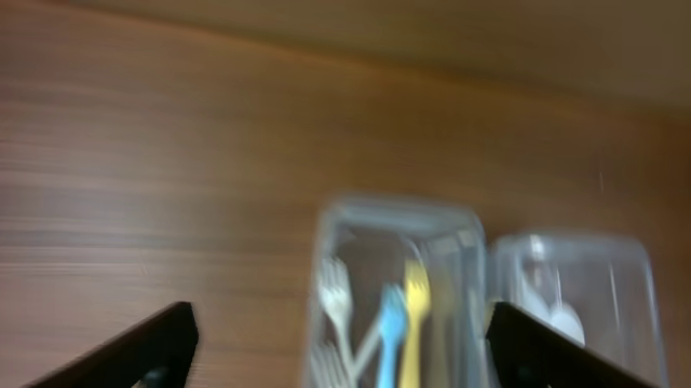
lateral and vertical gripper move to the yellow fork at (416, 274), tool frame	right: 7.3 cm and down: 16.3 cm
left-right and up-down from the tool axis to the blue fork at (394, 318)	right: 4.9 cm and down: 19.4 cm
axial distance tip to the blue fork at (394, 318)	19.1 cm
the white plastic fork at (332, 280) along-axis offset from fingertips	20.6 cm
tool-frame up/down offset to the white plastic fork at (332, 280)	down: 15.9 cm
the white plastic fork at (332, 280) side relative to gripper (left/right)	left
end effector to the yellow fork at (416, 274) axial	22.1 cm
